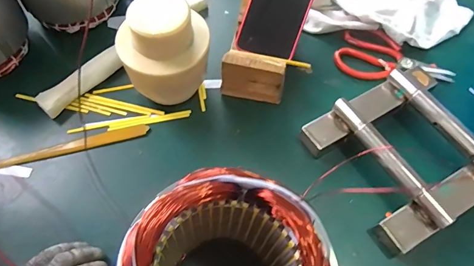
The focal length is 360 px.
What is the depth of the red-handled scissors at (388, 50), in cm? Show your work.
Edge pixels: (338, 69), (450, 70)
Physical size across the line of sight ≈ 16.1 cm
Size in pixels = √((450 - 338)² + (70 - 69)²) = 112 px
Distance from the camera = focal length · physical size / size in pixels = 360 · 16.1 / 112 = 51.8 cm
